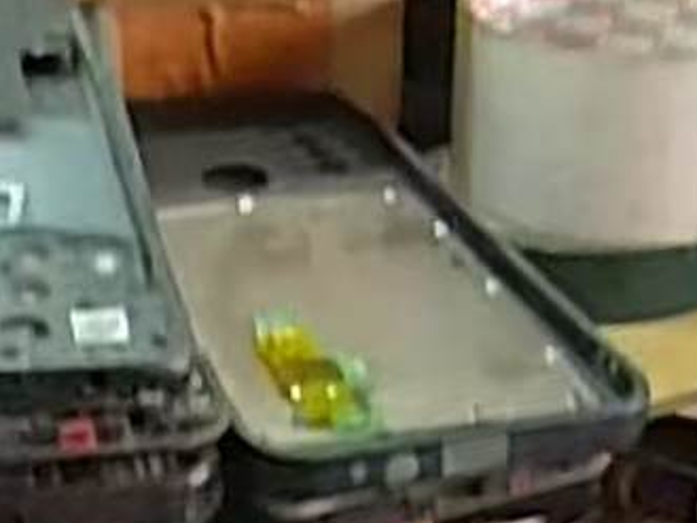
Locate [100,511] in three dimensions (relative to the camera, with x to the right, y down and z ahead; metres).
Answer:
(-0.038, 0.039, 0.273)

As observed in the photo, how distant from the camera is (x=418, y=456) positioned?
28.7 cm

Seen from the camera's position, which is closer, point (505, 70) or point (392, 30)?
point (505, 70)

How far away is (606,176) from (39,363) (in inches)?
7.28

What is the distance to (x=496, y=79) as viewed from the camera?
0.410 metres

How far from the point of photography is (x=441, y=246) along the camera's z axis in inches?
14.69

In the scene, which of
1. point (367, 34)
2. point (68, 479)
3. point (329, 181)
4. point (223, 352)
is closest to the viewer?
point (68, 479)

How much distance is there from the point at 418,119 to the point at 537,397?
6.41 inches

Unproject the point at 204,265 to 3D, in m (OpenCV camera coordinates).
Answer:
(-0.029, 0.001, 0.358)

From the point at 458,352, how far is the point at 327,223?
0.206 ft

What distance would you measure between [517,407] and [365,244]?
73 millimetres

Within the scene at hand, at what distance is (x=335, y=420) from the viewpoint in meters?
0.302

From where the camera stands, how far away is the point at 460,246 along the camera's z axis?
0.373 meters

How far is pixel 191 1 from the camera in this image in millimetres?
423

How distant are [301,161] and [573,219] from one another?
6.8 cm

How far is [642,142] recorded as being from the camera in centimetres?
40.4

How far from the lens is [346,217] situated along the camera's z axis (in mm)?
385

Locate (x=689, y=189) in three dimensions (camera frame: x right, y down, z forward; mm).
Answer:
(85, -18, 416)

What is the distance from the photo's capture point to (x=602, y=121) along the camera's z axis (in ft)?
1.321

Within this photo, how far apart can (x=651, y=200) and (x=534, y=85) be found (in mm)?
40

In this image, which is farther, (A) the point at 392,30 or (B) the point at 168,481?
(A) the point at 392,30

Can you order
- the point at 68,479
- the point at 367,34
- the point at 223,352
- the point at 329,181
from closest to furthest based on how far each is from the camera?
the point at 68,479, the point at 223,352, the point at 329,181, the point at 367,34

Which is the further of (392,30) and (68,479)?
(392,30)
